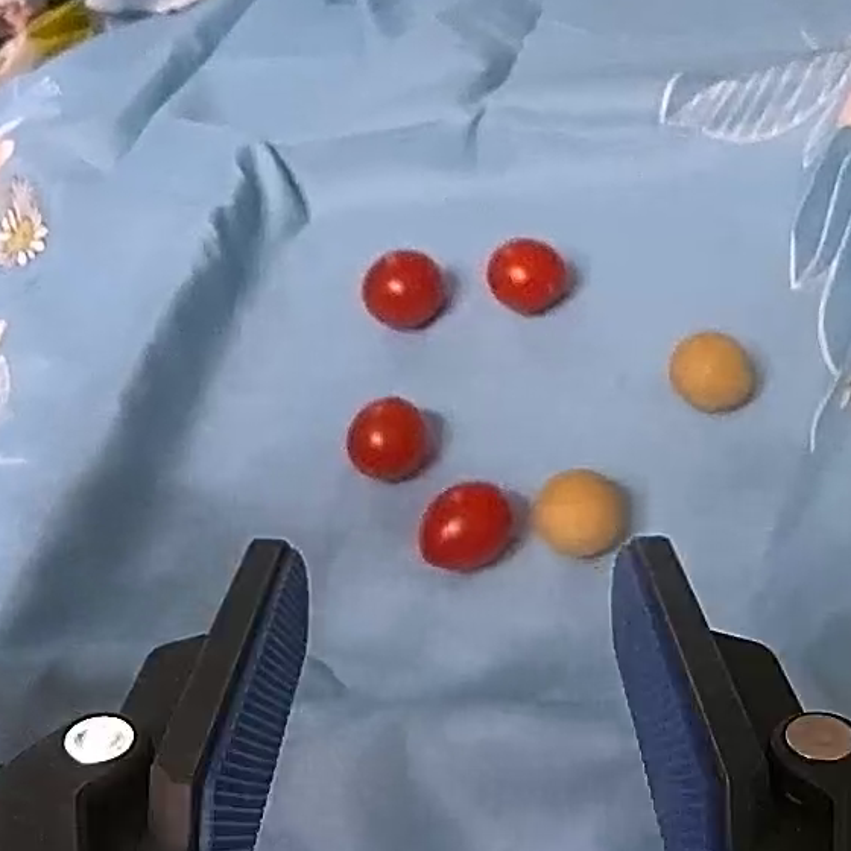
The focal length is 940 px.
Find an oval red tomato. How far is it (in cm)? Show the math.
Location: (468, 523)
Edge pixels: (420, 526), (514, 526)
Apparent span = 514 - 420 = 94 px
Actual span ≈ 2.8 cm
Depth = focal length * actual span / apparent span = 940 * 2.8 / 94 = 28.0 cm
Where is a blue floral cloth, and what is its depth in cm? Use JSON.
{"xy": [746, 43], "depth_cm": 45.2}
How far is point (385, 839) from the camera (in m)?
0.197
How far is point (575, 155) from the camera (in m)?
0.405
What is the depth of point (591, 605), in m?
0.260
